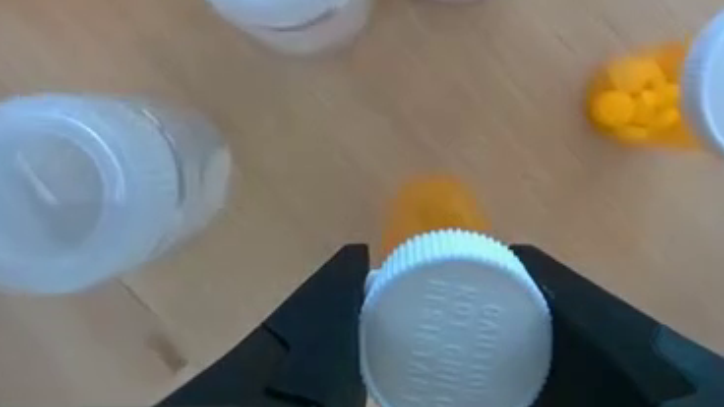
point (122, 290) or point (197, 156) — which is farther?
point (122, 290)

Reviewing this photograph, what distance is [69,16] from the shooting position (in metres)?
0.162

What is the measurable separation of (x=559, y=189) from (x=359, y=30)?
0.065m

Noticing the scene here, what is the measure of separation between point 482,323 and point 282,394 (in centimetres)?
3.1

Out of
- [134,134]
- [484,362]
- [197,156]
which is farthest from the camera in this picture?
[197,156]

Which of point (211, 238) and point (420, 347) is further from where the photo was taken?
point (211, 238)

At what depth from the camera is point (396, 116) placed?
0.533 feet

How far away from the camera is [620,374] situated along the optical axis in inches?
2.56

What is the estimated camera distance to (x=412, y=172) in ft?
0.538

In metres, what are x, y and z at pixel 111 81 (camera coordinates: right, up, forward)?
(-0.063, 0.031, 0.164)

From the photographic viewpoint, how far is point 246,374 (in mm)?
65

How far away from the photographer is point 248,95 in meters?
0.163

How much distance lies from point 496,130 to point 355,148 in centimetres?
3.7

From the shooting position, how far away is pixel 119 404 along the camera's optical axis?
32.2 centimetres

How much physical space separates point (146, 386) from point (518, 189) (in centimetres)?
23.3

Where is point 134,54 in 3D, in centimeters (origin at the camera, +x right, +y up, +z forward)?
(-5.7, 3.8, 16.3)

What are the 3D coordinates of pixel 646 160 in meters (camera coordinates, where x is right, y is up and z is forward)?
(0.074, 0.011, 0.161)

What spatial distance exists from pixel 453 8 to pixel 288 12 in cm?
6.8

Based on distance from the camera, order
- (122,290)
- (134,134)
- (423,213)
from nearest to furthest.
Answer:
(134,134)
(423,213)
(122,290)

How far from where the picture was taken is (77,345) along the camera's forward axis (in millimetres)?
320

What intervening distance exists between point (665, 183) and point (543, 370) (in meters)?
0.098

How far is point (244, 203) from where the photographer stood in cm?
16.6

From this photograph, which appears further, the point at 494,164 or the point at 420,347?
the point at 494,164
